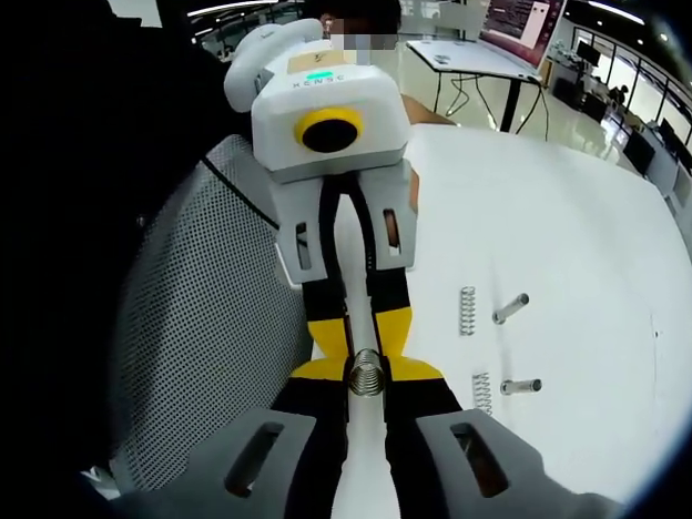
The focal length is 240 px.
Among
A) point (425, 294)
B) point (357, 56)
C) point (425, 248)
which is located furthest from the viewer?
point (425, 248)

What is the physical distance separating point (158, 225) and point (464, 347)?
0.299 meters

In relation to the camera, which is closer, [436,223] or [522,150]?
[436,223]

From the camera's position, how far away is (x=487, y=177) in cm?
32.2

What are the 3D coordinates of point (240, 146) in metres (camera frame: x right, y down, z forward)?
(-0.105, -0.109, 0.195)

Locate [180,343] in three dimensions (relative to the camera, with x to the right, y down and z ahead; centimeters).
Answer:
(-13.5, 6.8, 14.7)

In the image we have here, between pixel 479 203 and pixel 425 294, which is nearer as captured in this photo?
pixel 425 294

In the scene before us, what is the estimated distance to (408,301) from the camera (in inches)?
4.96

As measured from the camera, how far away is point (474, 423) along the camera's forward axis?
4.9 centimetres

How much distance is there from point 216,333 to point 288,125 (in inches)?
7.09

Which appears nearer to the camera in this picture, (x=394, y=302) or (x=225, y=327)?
(x=394, y=302)

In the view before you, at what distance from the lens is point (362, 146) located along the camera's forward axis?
0.325ft

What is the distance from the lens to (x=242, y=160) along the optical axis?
0.201 metres

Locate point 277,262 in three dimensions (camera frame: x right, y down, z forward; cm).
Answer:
(-7.4, 0.3, 24.7)

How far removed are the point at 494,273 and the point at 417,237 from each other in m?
0.106

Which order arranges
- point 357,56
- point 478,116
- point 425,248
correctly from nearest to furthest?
point 357,56 < point 425,248 < point 478,116

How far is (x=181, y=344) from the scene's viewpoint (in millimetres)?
148

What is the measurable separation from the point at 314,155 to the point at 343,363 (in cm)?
9.7

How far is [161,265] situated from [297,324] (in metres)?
0.166

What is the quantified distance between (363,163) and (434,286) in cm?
17.7

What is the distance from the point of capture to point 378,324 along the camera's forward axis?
0.417ft

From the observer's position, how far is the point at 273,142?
0.284 ft

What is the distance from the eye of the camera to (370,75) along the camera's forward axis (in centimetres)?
6.4
